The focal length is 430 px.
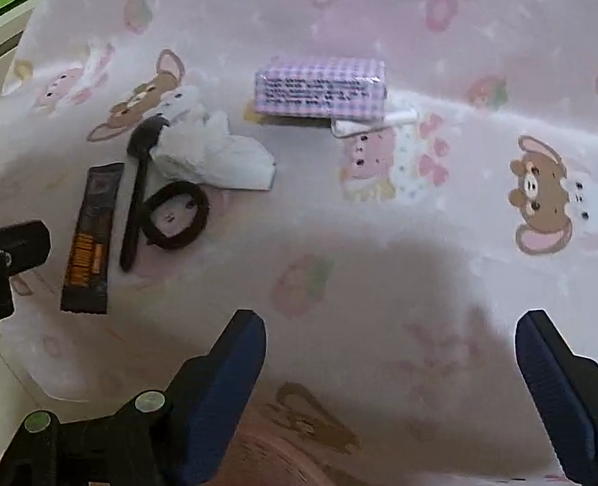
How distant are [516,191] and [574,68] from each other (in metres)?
0.089

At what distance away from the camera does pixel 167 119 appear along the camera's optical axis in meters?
0.252

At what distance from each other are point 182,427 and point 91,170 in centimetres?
19.9

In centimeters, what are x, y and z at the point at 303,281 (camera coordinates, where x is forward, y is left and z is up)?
(17.8, -0.2, -1.6)

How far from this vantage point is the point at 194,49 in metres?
0.286

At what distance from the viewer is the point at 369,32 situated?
9.42 inches

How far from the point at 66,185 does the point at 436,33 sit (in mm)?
239

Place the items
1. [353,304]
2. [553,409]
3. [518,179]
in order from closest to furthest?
[553,409] < [353,304] < [518,179]

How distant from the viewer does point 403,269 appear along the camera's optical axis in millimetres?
178

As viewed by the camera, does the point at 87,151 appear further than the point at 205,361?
Yes

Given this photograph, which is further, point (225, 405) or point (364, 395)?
point (364, 395)

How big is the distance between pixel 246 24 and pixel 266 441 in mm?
314

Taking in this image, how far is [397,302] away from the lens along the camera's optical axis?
168mm

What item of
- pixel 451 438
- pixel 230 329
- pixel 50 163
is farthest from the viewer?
pixel 50 163

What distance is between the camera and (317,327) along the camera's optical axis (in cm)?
16.4

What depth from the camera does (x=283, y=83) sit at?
0.219 m

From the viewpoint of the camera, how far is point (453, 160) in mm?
222

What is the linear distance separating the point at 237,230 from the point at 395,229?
0.073m

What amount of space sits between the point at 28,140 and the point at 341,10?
9.30 inches

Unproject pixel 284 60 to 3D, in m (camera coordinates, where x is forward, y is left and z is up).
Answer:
(0.235, 0.012, 0.105)

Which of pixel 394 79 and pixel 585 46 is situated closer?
pixel 585 46

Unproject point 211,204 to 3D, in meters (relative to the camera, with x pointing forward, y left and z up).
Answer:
(0.209, 0.044, 0.018)

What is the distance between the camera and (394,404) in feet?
0.464
